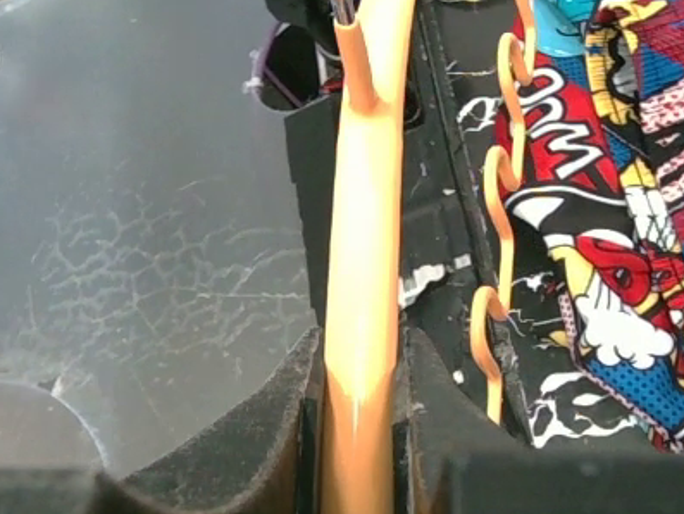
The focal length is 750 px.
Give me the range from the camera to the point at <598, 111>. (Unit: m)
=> 0.41 meters.
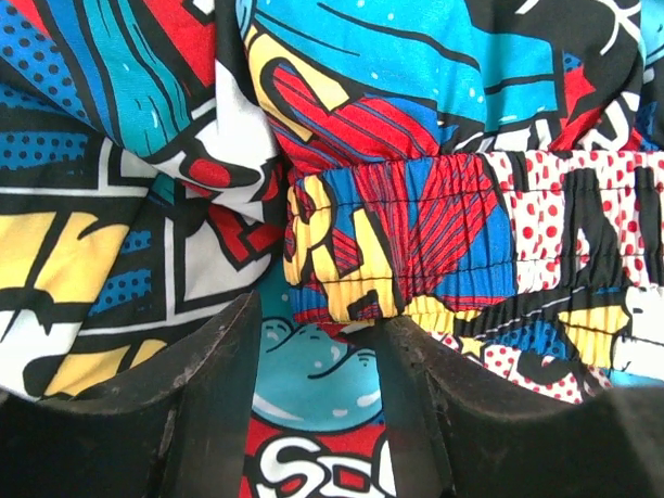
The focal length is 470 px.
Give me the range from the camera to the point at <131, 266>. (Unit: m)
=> 0.15 meters.
